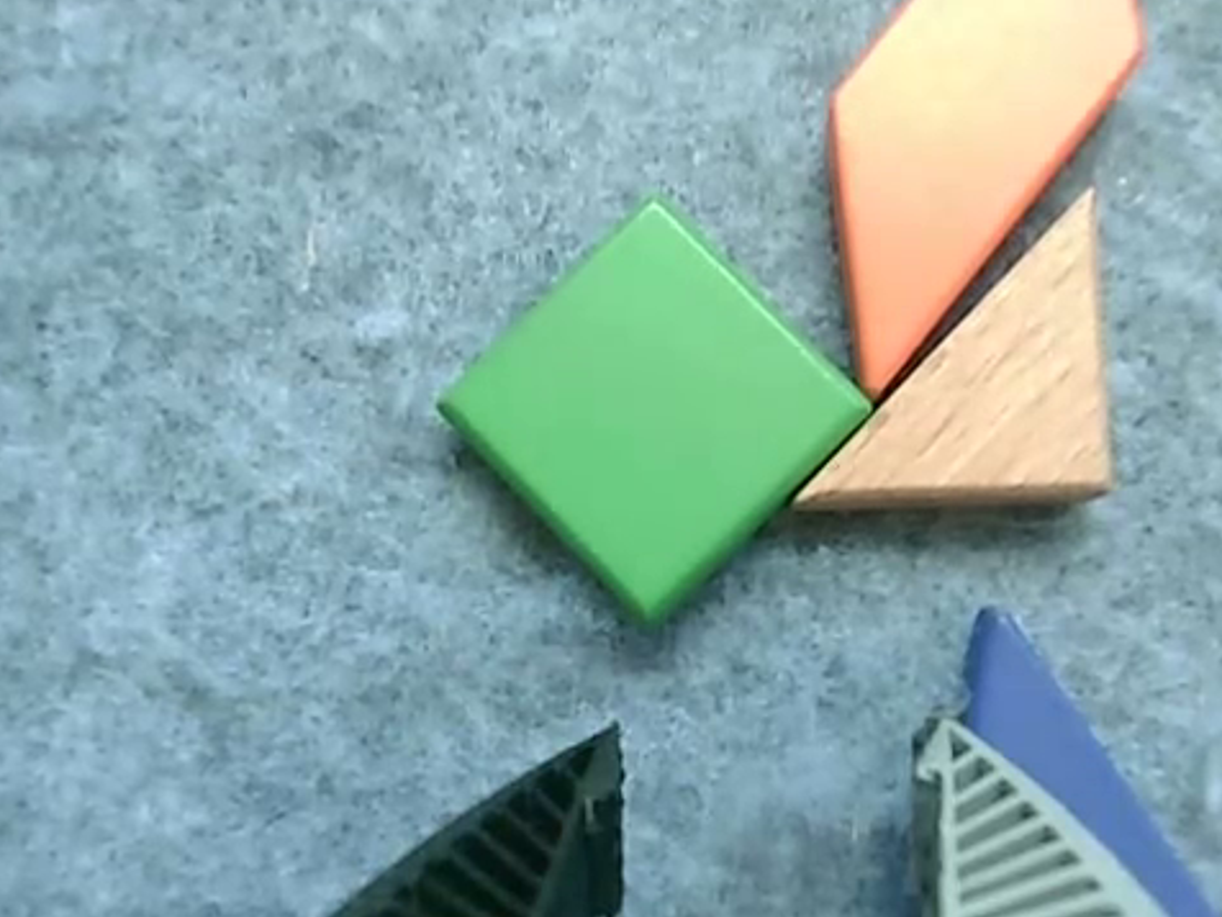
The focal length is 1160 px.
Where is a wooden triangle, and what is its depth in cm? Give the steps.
Location: (997, 401)
Edge pixels: (939, 345), (1095, 494)
Apparent span = sqrt((1095 - 939)^2 + (494 - 345)^2) = 216 px
Physical span: about 2.4 cm
Depth = focal length * physical span / apparent span = 1160 * 2.4 / 216 = 12.9 cm
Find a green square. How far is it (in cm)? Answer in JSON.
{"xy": [655, 407], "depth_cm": 12.8}
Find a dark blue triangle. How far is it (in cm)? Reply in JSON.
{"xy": [1115, 802], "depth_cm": 12.3}
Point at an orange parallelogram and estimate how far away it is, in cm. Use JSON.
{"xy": [976, 119], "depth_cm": 12.9}
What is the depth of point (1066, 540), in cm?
13.5
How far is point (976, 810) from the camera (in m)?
0.11
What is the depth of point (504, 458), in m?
0.13
